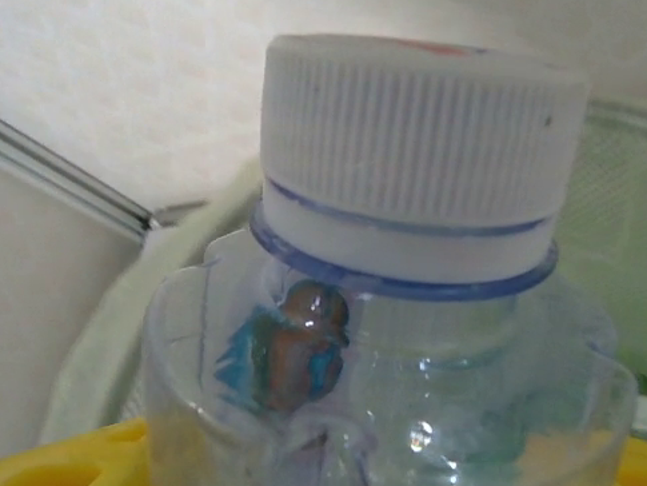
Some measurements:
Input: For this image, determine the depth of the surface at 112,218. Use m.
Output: 0.781 m
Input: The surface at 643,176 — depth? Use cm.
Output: 15.9 cm
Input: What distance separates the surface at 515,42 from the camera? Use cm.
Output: 39.2 cm
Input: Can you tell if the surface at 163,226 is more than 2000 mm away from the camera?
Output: no
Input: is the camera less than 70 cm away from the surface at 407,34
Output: yes
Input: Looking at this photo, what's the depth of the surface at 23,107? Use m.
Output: 0.603 m
